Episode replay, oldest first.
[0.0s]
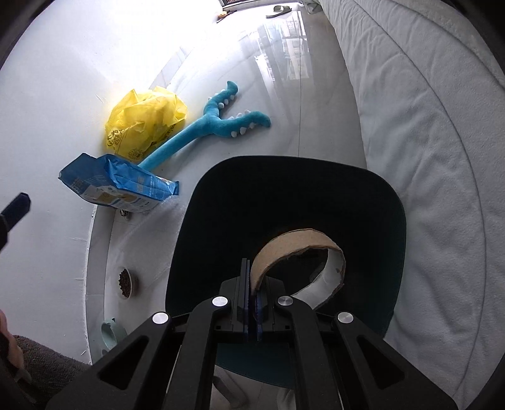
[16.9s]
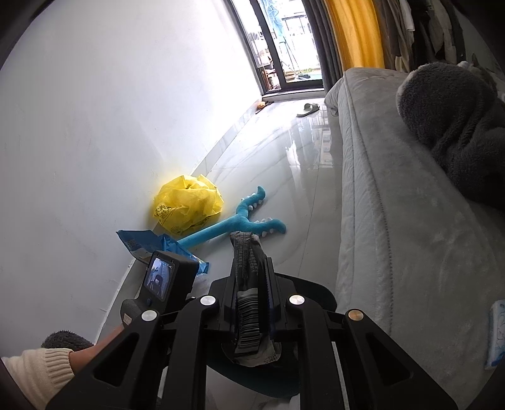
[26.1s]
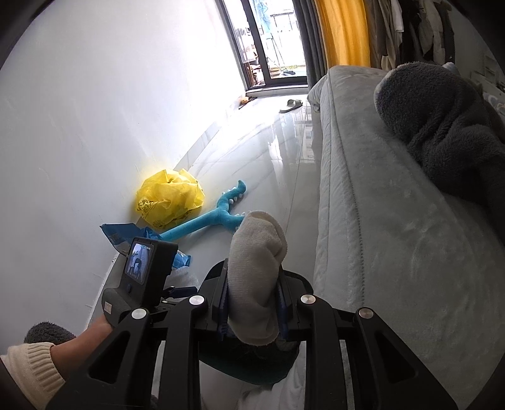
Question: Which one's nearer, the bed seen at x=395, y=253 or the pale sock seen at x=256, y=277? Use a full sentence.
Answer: Depth-wise, of the bed seen at x=395, y=253 and the pale sock seen at x=256, y=277, the nearer is the pale sock.

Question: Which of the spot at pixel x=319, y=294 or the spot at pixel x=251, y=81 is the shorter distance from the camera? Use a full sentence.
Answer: Weighing the spot at pixel x=319, y=294 against the spot at pixel x=251, y=81 for camera distance, the nearer is the spot at pixel x=319, y=294.

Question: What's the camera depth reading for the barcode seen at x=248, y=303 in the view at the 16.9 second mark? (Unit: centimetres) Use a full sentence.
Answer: The distance from the camera to the barcode seen at x=248, y=303 in the view at the 16.9 second mark is 9.7 cm.

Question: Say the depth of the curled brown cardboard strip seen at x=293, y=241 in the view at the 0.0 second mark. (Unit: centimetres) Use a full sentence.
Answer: From the lens, the curled brown cardboard strip seen at x=293, y=241 in the view at the 0.0 second mark is about 9.6 cm away.

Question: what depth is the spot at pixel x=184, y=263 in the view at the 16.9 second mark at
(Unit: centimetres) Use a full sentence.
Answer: From the lens, the spot at pixel x=184, y=263 in the view at the 16.9 second mark is about 20.5 cm away.

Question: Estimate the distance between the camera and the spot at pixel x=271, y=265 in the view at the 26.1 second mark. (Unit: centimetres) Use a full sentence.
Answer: Seen from the camera, the spot at pixel x=271, y=265 in the view at the 26.1 second mark lies at a depth of 9.6 cm.

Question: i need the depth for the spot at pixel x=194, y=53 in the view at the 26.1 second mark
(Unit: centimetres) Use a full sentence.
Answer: From the lens, the spot at pixel x=194, y=53 in the view at the 26.1 second mark is about 104.7 cm away.

